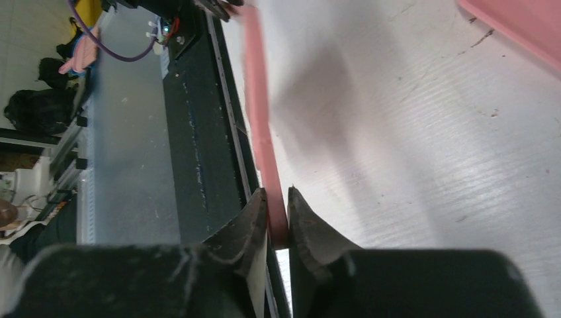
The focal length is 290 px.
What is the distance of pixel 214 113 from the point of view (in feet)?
1.287

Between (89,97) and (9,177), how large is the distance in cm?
34.2

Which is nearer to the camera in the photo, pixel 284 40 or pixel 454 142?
pixel 454 142

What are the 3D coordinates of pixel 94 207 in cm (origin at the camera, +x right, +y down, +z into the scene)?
(-42.0, 10.4, 63.8)

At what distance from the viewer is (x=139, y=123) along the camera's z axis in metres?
0.541

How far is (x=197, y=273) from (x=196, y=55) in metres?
0.460

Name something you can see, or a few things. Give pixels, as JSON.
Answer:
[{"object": "pink handle", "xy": [259, 119]}]

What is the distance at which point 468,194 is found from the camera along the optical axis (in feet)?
0.631

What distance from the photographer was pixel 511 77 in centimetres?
18.6

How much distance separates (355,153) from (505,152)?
10.4cm

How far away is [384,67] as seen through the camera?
0.242 m

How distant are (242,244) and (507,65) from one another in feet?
0.698

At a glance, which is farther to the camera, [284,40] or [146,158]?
[146,158]

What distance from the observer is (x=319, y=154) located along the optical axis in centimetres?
27.4

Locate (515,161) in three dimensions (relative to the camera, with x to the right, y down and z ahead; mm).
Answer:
(148, 0, 179)

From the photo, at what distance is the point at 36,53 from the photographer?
2.384 m

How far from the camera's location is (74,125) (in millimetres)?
756
